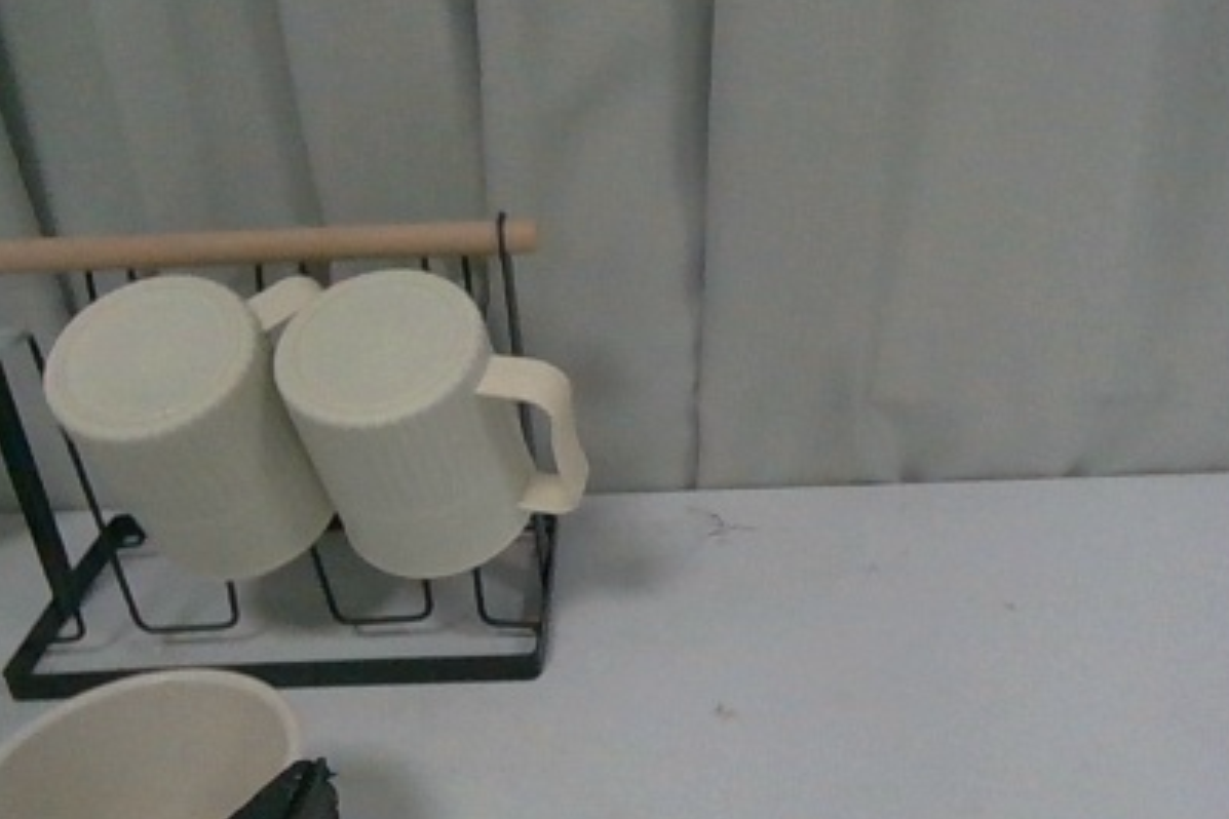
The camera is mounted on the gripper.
> How far is the cup at (398, 392) from where the picture was taken in centimeters? Answer in a sentence.
The camera depth at the cup at (398, 392) is 41.9 cm.
> Before I do anything, I need to know how wide the cup at (398, 392) is. Answer in centimeters. Answer in a sentence.
The physical width of the cup at (398, 392) comes out to 8.8 cm.
